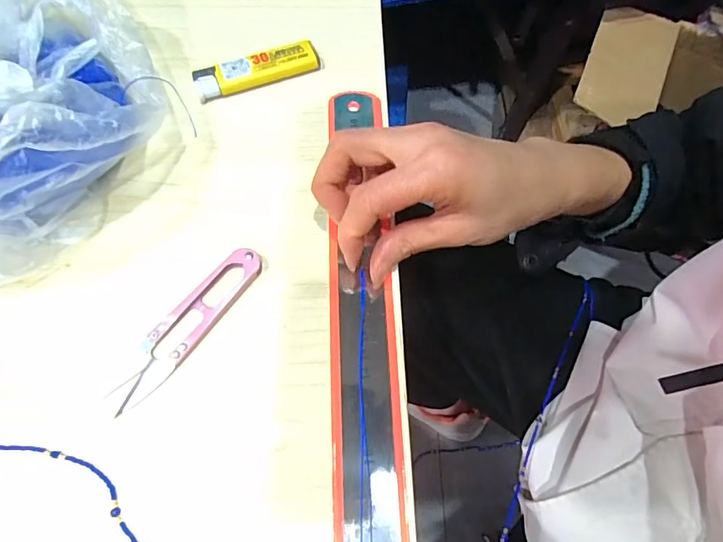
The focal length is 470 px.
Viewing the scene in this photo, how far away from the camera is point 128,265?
10.22 inches

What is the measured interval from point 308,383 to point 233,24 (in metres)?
0.260

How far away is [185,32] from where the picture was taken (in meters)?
0.331

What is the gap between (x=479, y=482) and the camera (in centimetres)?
68.2

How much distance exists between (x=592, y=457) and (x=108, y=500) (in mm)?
283

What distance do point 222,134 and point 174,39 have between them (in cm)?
9.1

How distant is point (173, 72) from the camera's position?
1.044 ft

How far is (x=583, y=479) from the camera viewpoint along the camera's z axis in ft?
1.000

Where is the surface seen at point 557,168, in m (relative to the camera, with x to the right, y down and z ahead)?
(0.107, -0.056, 0.256)

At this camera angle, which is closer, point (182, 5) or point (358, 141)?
point (358, 141)

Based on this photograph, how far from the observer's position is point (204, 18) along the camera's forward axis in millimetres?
338

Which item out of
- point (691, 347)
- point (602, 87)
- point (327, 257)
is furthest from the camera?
point (602, 87)

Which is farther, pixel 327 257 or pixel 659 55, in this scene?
pixel 659 55

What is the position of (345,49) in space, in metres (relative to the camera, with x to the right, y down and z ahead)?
(-0.011, -0.155, 0.330)

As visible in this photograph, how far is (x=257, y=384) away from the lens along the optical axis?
0.241 meters

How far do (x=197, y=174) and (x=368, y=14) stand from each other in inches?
6.87

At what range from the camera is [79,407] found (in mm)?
234

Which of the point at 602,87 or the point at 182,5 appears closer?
the point at 182,5

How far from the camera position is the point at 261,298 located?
0.851 feet

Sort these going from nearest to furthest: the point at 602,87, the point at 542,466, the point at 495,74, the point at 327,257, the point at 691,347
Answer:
the point at 327,257, the point at 691,347, the point at 542,466, the point at 602,87, the point at 495,74

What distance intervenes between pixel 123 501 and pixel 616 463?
28.9cm

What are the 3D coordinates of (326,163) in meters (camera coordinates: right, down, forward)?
(-0.018, -0.054, 0.237)

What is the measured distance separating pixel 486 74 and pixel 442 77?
3.31 inches
